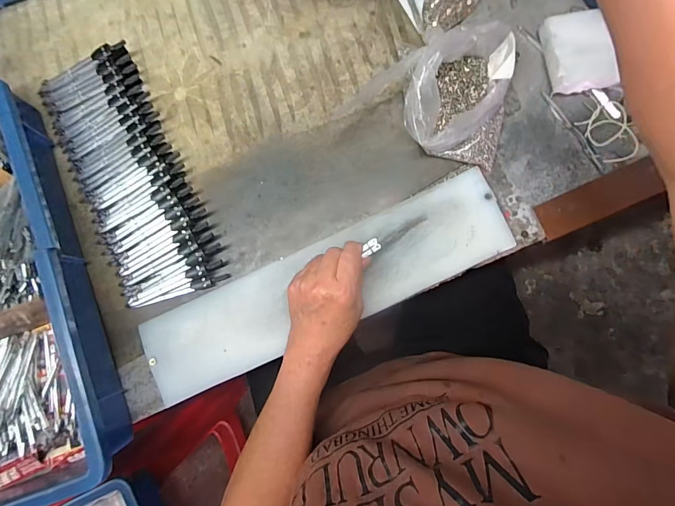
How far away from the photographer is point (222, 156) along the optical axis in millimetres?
439

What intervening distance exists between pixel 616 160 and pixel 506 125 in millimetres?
116

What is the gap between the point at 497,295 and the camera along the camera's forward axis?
50.9 centimetres

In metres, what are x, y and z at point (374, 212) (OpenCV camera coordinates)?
(0.040, -0.044, 0.417)

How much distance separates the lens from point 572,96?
41.3 centimetres

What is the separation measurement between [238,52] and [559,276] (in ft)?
2.983

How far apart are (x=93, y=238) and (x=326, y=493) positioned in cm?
36.4

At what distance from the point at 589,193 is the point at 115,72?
1.745 feet

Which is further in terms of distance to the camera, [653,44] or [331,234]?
[331,234]

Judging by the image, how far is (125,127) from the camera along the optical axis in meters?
0.431

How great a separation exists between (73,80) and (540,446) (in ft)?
1.852

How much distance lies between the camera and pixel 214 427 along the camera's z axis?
2.648 feet

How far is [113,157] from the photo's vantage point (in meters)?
0.433

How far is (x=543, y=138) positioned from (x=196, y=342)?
42.9cm

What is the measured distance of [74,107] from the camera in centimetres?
44.3

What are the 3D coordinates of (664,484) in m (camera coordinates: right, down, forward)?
(0.145, 0.103, 0.172)

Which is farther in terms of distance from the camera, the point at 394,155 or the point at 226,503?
the point at 394,155

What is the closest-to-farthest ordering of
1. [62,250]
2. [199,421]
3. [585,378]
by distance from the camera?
[62,250], [199,421], [585,378]

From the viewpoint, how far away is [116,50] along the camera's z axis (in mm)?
436

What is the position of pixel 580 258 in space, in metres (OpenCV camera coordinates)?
(0.617, 0.014, 0.982)

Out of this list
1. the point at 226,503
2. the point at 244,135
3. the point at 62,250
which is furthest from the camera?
the point at 244,135

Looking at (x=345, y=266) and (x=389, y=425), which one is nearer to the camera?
(x=389, y=425)

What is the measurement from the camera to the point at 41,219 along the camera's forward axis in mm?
367
